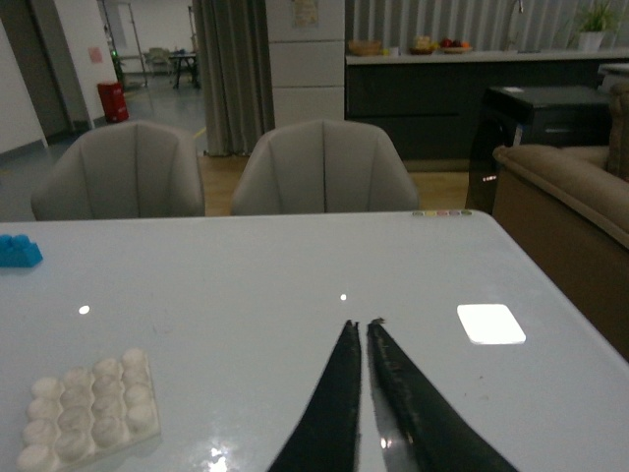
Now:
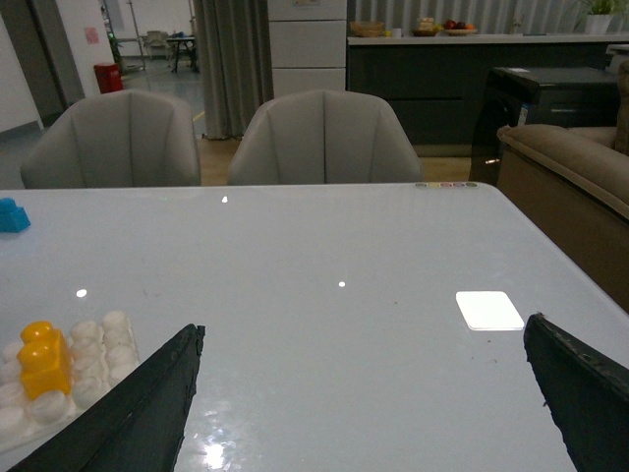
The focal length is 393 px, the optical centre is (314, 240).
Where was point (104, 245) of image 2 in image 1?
[114, 279]
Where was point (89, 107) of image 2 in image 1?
[97, 139]
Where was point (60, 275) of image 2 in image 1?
[74, 311]
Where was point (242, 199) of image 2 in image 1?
[245, 229]
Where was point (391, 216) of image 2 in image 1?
[389, 247]
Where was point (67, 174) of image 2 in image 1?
[76, 204]
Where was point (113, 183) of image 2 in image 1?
[120, 212]
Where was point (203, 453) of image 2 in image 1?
out of view
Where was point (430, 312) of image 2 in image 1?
[426, 347]
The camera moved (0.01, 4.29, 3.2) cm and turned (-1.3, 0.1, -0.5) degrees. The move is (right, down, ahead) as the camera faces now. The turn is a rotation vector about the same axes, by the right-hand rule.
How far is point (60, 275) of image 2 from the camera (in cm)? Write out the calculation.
Same point in image 1: (74, 311)
Lens distortion: small
Without the rotation = (74, 311) rotated by (1.3, -0.1, 0.5) degrees = (73, 300)
Parallax in y = 300 - 275 = 25 px
Pixels from centre = 300 - 240 = 60 px
Depth = (focal length * move down - pixels from centre * move ahead) / parallax = (393 * 4.29 - 60 * 3.2) / 25 = (1685.97 - 192) / 25 = 1493.97 / 25 = 59.8 cm
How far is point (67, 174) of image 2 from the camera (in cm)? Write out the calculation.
Same point in image 1: (76, 204)
Lens distortion: small
Without the rotation = (76, 204) rotated by (1.3, -0.1, 0.5) degrees = (75, 193)
Parallax in y = 193 - 174 = 19 px
Pixels from centre = 193 - 240 = -47 px
Depth = (focal length * move down - pixels from centre * move ahead) / parallax = (393 * 4.29 - (-47) * 3.2) / 19 = (1685.97 - (-150.4)) / 19 = 1836.37 / 19 = 96.7 cm
